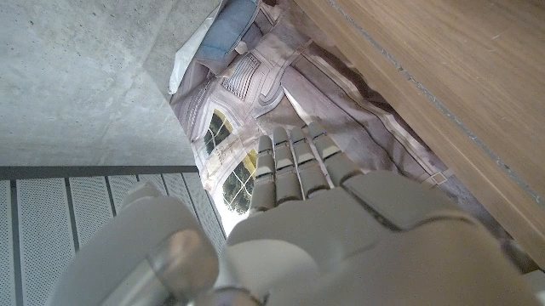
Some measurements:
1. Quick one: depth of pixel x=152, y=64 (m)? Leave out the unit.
1.008
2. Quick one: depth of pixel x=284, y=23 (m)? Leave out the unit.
0.750
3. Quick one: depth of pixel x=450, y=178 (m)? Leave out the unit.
0.507
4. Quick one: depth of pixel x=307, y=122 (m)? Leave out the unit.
0.695
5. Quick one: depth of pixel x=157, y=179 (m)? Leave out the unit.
1.632
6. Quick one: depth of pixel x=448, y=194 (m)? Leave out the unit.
0.514
